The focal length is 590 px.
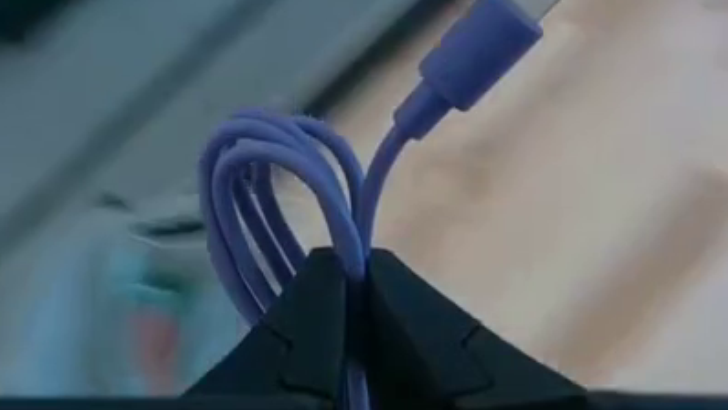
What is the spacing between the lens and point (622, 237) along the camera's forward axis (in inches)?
12.33

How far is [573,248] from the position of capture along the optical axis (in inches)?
12.50

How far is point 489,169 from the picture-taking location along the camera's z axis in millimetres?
357

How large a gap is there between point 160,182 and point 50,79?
0.927 m

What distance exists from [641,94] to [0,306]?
182.4 centimetres

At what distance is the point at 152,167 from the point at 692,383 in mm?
1709

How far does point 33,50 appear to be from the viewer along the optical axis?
240.1cm

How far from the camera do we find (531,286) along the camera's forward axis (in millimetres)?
312

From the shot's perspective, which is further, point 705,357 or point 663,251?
point 663,251

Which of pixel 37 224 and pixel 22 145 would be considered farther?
pixel 22 145

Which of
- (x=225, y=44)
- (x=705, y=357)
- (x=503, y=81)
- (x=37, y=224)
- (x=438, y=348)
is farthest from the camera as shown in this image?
(x=225, y=44)

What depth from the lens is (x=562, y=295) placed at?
306 mm

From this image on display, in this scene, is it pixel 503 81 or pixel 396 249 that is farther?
pixel 503 81

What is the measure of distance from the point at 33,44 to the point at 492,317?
270.5cm

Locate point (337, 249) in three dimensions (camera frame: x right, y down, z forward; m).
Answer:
(-0.005, 0.007, 0.099)

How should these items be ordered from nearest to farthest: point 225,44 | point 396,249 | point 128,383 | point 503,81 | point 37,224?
point 128,383
point 396,249
point 503,81
point 37,224
point 225,44

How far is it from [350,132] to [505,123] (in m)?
0.100

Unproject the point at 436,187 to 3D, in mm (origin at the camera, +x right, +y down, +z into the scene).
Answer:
(42, -11, 360)

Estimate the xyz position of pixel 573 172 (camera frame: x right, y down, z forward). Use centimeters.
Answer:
(11.4, -1.8, 34.0)

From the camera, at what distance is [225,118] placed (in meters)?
1.789

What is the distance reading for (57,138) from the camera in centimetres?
200.4

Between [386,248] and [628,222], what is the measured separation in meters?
0.126

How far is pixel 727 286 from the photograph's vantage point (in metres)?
0.288
